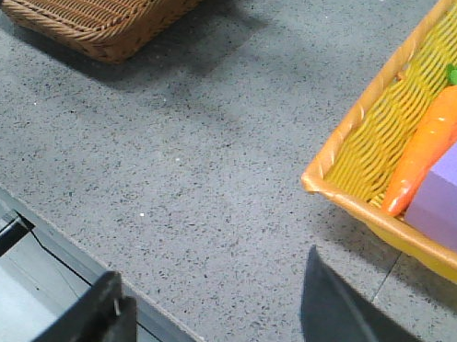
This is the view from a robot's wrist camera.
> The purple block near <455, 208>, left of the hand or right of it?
right
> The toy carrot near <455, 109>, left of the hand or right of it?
right
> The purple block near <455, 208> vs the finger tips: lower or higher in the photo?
higher
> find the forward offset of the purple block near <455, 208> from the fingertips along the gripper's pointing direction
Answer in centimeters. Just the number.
16.5
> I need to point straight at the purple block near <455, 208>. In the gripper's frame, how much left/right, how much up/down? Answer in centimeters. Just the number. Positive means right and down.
(15.2, 4.8)
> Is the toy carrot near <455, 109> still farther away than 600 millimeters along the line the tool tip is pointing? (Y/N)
N
